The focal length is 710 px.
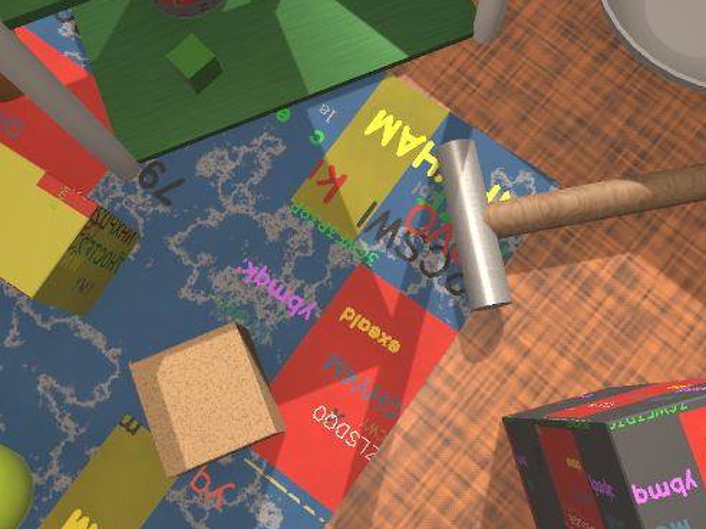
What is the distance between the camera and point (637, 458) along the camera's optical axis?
0.802 ft

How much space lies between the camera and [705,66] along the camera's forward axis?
1.613 feet

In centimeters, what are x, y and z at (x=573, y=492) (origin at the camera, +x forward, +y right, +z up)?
(32.1, 9.8, -10.2)

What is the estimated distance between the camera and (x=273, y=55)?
501 mm

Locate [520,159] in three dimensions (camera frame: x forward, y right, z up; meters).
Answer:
(0.487, 0.115, 0.072)

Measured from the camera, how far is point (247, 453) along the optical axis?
45.4cm

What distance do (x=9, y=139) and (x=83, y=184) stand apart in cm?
6.7

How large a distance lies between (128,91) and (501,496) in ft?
1.22

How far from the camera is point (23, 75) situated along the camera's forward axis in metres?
0.34

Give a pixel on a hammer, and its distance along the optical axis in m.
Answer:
(583, 204), 0.453 m

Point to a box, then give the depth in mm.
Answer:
(205, 399), 415 mm

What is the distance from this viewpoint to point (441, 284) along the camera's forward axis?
0.47 meters

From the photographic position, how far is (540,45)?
0.51 metres

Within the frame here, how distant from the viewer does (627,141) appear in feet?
1.60

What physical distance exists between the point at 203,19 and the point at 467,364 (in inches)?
12.10
